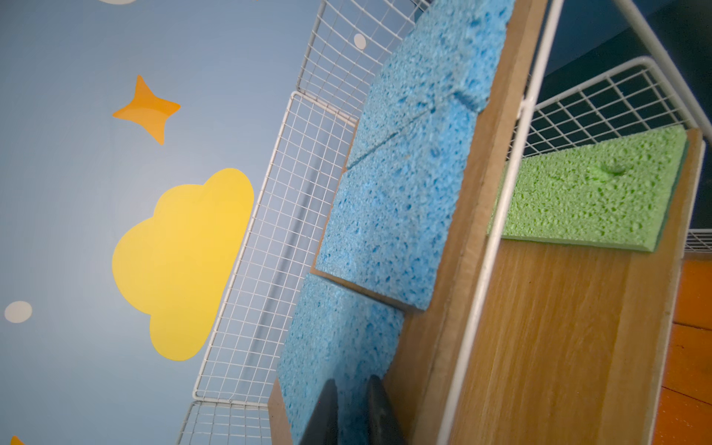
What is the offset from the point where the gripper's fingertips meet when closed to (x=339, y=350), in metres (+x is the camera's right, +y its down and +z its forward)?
(-0.004, -0.009, 0.016)

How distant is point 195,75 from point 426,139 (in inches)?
14.84

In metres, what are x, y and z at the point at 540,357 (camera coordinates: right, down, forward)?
(0.151, 0.081, 0.199)

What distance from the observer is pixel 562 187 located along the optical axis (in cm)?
19.6

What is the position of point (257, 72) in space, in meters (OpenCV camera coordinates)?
(-0.138, -0.241, 0.367)

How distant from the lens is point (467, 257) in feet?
0.29

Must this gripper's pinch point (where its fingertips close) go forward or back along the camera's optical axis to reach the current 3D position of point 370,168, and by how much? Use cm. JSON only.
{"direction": "forward", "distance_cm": 5.5}

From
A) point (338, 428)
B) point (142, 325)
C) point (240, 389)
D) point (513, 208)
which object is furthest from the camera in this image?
point (240, 389)

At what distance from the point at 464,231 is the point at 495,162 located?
0.086ft

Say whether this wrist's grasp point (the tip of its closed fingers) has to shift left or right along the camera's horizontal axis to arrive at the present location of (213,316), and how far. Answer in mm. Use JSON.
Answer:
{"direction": "left", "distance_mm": 185}

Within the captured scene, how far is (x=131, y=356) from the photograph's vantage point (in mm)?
303

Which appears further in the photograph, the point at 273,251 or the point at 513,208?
the point at 273,251

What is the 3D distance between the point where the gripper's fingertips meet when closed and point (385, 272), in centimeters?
4.5

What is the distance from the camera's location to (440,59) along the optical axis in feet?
0.36

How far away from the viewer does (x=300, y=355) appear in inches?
6.16

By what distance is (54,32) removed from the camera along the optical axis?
11.12 inches

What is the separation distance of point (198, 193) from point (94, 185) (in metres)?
0.10

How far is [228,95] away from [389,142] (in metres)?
0.32

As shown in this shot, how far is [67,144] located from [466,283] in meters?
0.43

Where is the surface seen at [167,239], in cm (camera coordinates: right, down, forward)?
(-23.5, -1.0, 31.9)

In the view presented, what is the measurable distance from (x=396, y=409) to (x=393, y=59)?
7.52 inches

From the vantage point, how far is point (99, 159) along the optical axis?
29.5cm

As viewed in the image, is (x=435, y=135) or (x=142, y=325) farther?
(x=142, y=325)

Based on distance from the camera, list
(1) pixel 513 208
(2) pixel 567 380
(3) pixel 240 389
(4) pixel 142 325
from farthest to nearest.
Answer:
(3) pixel 240 389
(4) pixel 142 325
(1) pixel 513 208
(2) pixel 567 380

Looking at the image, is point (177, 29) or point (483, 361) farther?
point (177, 29)

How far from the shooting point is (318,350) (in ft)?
0.43

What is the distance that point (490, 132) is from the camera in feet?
0.30
